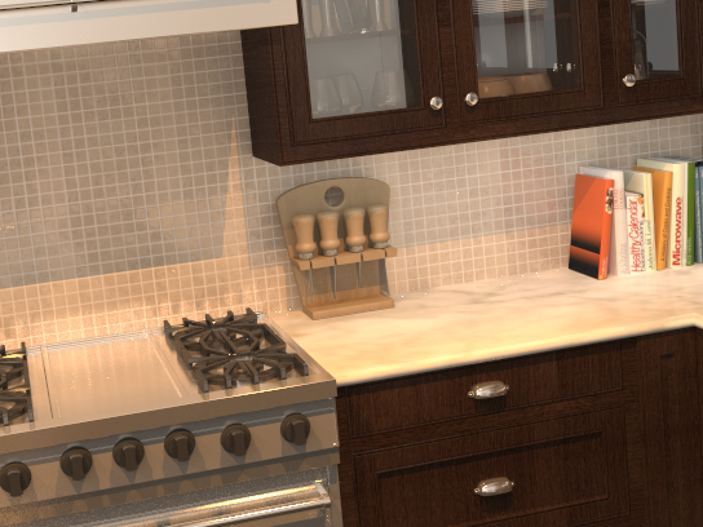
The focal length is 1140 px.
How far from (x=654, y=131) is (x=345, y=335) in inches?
46.4

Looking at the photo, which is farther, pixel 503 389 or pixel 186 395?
pixel 503 389

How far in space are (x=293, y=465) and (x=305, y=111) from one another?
0.83 meters

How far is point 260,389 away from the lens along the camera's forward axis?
2425 millimetres

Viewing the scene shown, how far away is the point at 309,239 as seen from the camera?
9.73 feet

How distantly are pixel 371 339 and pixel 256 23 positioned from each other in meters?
0.83

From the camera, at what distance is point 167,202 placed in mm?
2961

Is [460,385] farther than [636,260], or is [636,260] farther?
[636,260]

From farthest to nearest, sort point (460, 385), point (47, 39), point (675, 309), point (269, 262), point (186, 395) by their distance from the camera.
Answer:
point (269, 262) → point (675, 309) → point (460, 385) → point (186, 395) → point (47, 39)

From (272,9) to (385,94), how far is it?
51 centimetres

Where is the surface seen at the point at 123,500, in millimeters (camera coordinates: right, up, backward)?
(-477, -494, -2391)

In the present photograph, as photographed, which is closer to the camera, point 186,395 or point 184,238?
point 186,395

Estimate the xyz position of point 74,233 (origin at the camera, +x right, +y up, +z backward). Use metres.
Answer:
(-0.71, 0.08, -2.90)

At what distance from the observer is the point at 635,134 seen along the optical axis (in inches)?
132

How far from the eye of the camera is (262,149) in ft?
9.44

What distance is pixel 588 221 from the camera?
10.5 feet

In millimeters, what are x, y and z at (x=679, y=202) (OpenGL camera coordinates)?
(891, 171, -3196)

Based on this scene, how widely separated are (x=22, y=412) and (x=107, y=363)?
0.36 meters

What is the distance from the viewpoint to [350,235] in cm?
301

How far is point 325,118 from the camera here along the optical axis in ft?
9.01

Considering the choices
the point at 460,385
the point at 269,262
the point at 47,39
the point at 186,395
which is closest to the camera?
the point at 47,39

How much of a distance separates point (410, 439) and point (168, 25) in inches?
42.0

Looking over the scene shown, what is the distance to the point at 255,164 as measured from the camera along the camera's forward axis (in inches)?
119
